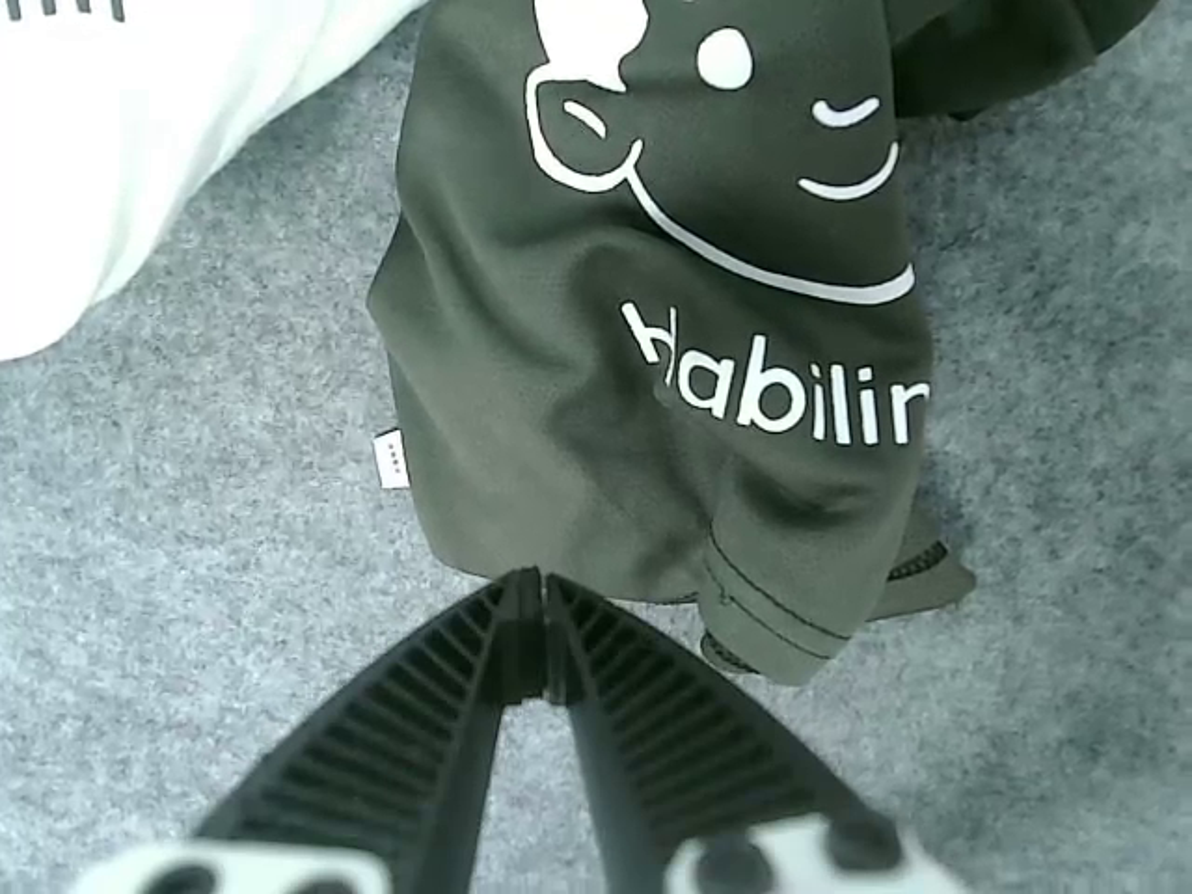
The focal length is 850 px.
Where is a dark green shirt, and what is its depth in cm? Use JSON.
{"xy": [652, 280], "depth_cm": 15.5}
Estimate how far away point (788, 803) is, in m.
0.084
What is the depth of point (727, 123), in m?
0.141
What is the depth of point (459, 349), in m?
0.165
